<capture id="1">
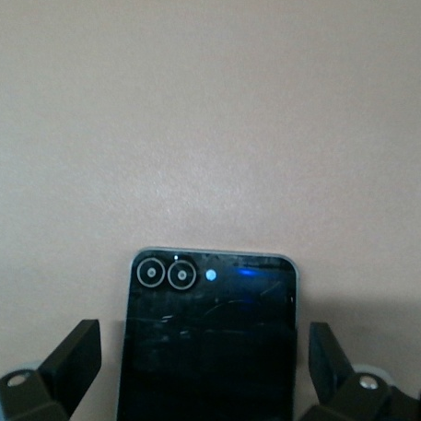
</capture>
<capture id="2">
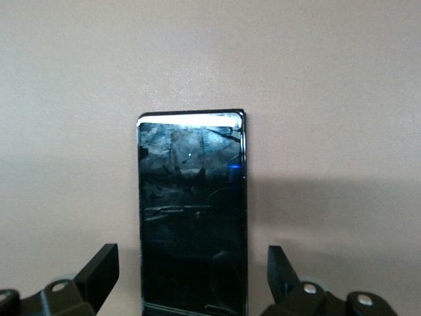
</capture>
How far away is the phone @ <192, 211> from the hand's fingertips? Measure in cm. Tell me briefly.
2.6 cm, roughly.
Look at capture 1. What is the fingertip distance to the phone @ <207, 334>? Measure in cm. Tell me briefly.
Estimated at 1.1 cm.
